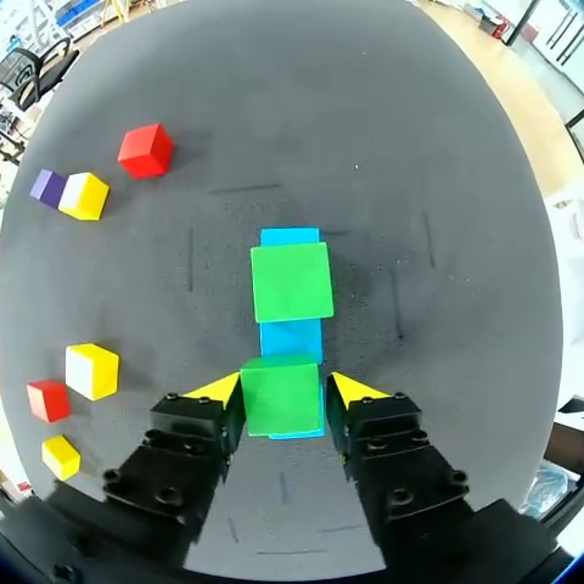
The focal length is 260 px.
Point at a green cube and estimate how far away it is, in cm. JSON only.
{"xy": [291, 274], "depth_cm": 9.8}
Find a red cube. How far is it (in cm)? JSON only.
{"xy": [147, 146], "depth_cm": 13.9}
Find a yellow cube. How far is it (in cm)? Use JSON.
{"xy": [90, 365], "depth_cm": 11.9}
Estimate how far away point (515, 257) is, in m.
0.161
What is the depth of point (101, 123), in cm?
17.6
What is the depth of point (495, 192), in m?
0.168
